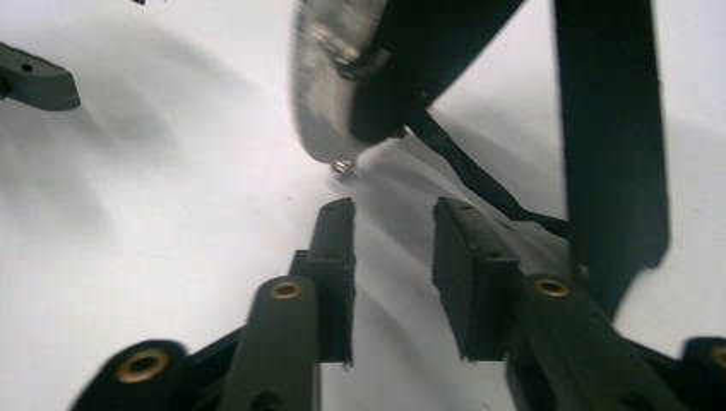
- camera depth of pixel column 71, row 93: 0.149 metres.
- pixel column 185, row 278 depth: 0.145 metres.
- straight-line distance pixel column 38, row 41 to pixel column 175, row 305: 0.250 metres.
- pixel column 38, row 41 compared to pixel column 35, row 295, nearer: Pixel column 35, row 295.
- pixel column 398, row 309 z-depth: 0.133 metres.
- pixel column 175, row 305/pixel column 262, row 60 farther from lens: Pixel column 262, row 60.
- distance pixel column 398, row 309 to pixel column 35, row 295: 0.141 metres.
